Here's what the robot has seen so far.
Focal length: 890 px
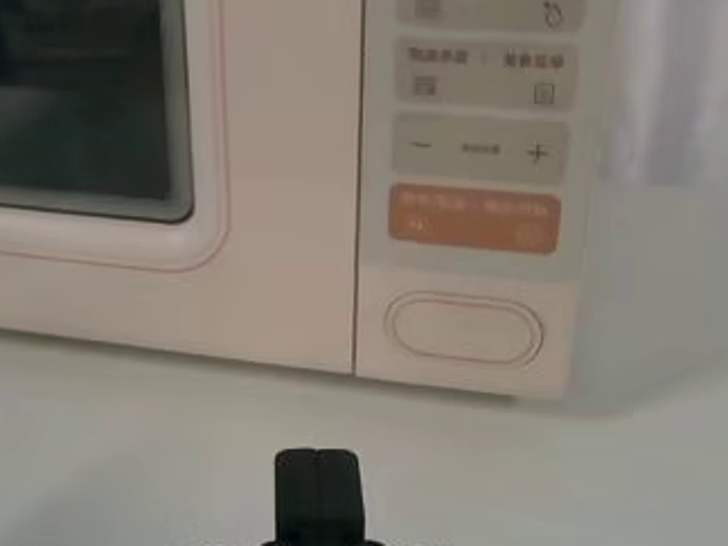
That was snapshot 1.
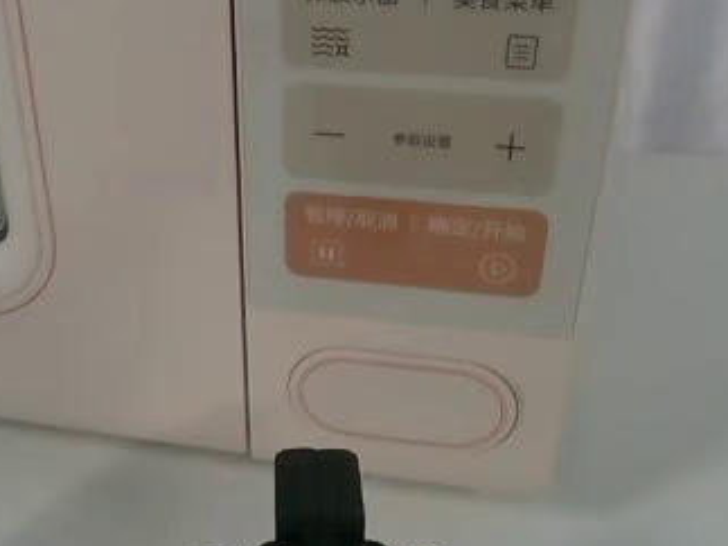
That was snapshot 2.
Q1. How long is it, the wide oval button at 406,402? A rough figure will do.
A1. approx. 2 inches

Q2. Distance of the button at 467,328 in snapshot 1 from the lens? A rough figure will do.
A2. approx. 13 inches

